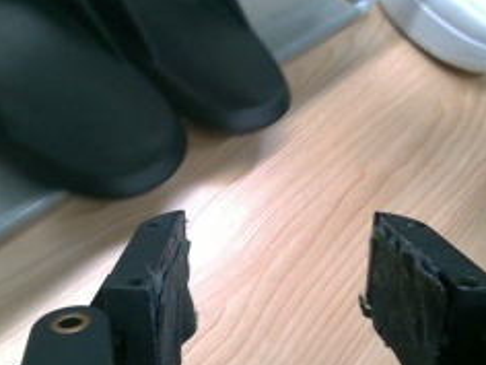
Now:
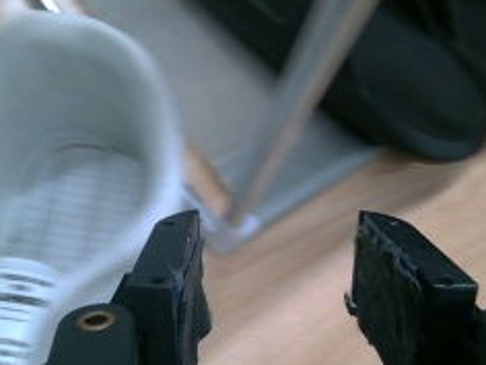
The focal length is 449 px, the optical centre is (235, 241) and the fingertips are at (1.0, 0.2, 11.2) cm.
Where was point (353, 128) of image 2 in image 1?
[27, 171]
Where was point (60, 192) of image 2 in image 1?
out of view
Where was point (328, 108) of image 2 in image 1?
out of view
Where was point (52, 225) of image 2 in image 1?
out of view
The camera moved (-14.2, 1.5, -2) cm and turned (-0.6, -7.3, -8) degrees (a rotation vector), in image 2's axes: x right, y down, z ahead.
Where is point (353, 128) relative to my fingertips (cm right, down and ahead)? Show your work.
In image 1: (27, 171)
Lens distortion: small
With the camera's turn undone = (27, 171) rotated by (0.6, 7.3, 8) degrees = (104, 146)
Shift in x = 104 - 353 = -249 px
Pixels from centre = 104 - 235 = -131 px
Depth = (focal length * move right - pixels from centre * move ahead) / shift = (449 * (-14.2) - (-131) * (-2)) / (-249) = (-6375.8 - 262) / (-249) = -6637.8 / (-249) = 26.7 cm
Right of the camera = (x - centre x) * depth / focal length = (353 - 235) * 26.7 / 449 = 7.0 cm
Down from the camera = (y - centre y) * depth / focal length = (128 - 241) * 26.7 / 449 = -6.7 cm
Offset = (right, down, depth) - fingertips = (7.0, -6.7, 26.7) - (1.0, 0.2, 11.2) = (6.0, -6.9, 15.5) cm
Between the fingers? no
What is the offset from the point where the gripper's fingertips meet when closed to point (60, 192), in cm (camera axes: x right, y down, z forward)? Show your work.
In image 1: out of view, so can't triangulate
Depth ≈ 20.2 cm
Right of the camera = (x - centre x) * depth / focal length = (60 - 235) * 20.2 / 449 = -7.9 cm
Down from the camera = (y - centre y) * depth / focal length = (192 - 241) * 20.2 / 449 = -2.2 cm
Offset = (right, down, depth) - fingertips = (-7.9, -2.2, 20.2) - (1.0, 0.2, 11.2) = (-8.9, -2.4, 9.0) cm
Between the fingers? no
